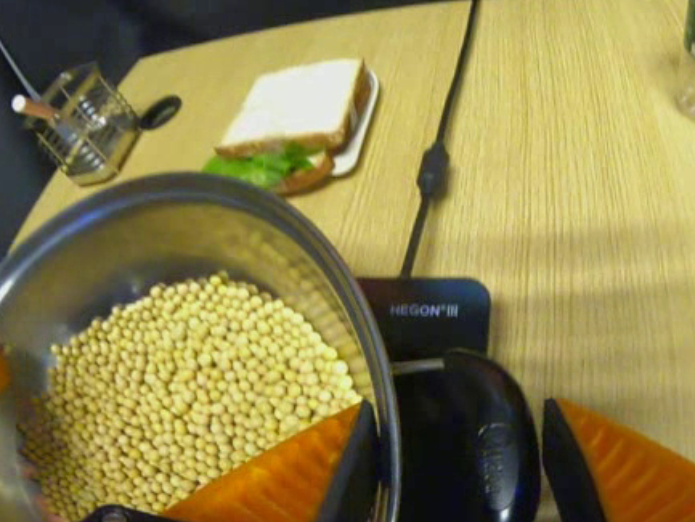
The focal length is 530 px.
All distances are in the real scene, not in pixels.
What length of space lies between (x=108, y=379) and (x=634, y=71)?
0.459m

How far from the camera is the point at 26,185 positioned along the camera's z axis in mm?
851

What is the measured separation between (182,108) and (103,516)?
1.854ft

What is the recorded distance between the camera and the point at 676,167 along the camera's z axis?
307 millimetres

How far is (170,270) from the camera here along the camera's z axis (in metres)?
0.246

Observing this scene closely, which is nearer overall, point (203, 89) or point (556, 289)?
point (556, 289)

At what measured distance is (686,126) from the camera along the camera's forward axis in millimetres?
323

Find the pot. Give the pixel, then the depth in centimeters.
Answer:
[116,244], 24.2 centimeters

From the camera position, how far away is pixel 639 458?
3.92 inches

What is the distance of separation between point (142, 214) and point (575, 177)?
274 millimetres

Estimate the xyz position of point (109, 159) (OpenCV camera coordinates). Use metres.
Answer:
(-0.262, -0.118, 0.524)

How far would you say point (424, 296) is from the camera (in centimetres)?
29.1

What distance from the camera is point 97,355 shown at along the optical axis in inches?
9.42

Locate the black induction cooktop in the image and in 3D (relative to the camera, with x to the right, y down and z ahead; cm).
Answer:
[427, 309], at (4.3, 3.0, 28.5)

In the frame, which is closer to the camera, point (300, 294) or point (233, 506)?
point (233, 506)

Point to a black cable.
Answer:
[434, 174]

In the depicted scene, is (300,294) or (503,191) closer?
(300,294)

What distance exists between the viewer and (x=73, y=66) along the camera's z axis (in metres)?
0.677

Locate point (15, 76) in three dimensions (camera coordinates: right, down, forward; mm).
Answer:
(-546, -309, 668)

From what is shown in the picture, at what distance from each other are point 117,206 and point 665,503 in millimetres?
240
